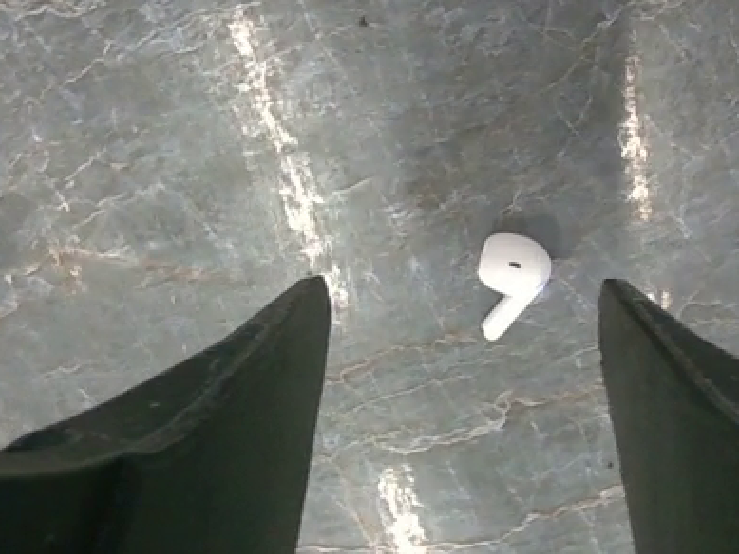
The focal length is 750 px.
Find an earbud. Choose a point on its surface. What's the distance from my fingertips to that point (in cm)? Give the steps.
Where the fingertips would meet: pixel (463, 294), depth ~ 14.9 cm
Earbud: pixel (517, 266), depth ~ 18.2 cm
Ahead = object depth - fingertip depth = 18.2 - 14.9 = 3.3 cm
Right of the fingertips ~ 1.3 cm
Down from the fingertips ~ -0.2 cm
Distance = sqrt(ahead**2 + right**2 + down**2) = sqrt(3.3**2 + 1.3**2 + (-0.2)**2) = 3.6 cm
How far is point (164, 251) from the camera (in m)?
0.197
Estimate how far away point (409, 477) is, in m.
0.220
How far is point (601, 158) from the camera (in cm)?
18.3
